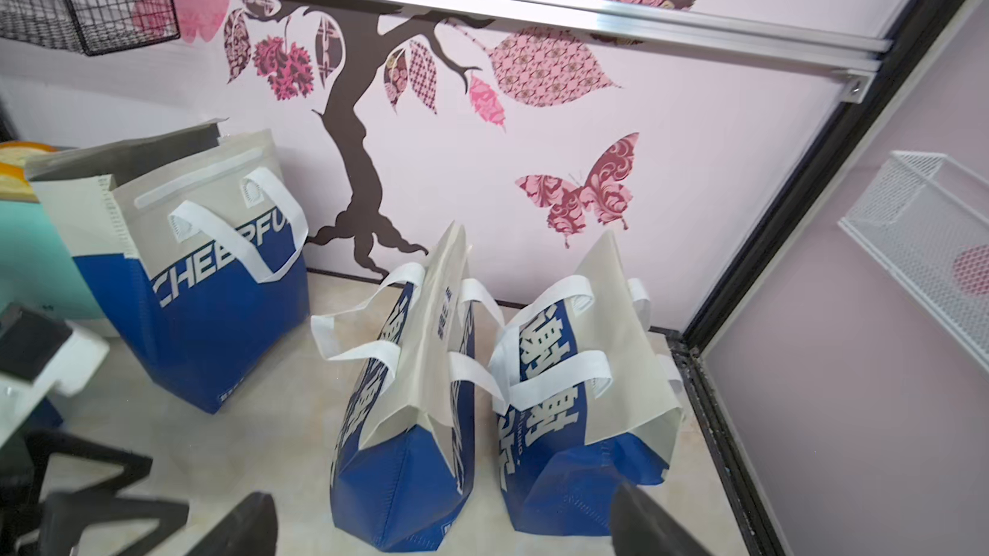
Query: Is the gap between the fingertips and the white handle strap at 411,272 smaller than 700mm?
Result: Yes.
Query: Right or left: which way to slide the gripper toward the takeout bag at 403,466?
Result: left
Query: How much more forward travel do the fingers need to be level with the takeout bag at 403,466 (mm)? Leave out the unit.
Result: 179
